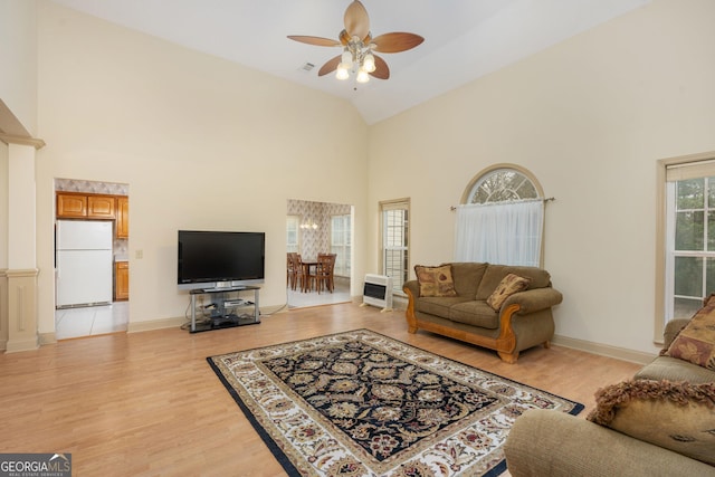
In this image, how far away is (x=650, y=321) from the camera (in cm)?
349

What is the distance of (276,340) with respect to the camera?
435 cm

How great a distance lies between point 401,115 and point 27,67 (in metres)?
5.22

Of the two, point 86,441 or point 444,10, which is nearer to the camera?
point 86,441

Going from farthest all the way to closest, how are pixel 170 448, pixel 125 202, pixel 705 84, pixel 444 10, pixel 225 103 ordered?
pixel 125 202, pixel 225 103, pixel 444 10, pixel 705 84, pixel 170 448

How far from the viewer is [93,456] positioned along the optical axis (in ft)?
6.61

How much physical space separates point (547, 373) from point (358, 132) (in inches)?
215

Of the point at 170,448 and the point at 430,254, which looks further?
the point at 430,254

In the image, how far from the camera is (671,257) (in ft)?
11.3

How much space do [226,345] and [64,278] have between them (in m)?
4.36

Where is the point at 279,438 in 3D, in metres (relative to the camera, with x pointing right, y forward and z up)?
(-0.51, 2.21, -1.32)

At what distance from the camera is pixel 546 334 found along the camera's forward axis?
3961 mm

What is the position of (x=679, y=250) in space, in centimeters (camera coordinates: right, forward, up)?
(330, 343, -13)

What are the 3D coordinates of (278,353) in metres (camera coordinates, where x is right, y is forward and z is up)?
(-0.90, 3.81, -1.31)

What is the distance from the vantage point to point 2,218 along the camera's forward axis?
386 cm

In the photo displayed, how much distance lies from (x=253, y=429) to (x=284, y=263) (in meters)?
3.80

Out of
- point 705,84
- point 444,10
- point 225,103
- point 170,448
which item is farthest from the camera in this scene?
point 225,103

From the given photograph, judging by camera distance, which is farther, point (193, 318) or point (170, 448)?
point (193, 318)

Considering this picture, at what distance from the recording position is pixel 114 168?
4.52m

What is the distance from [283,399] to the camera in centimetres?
273

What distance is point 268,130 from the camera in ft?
18.9

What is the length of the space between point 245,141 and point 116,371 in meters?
3.71

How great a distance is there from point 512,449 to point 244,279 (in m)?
4.70
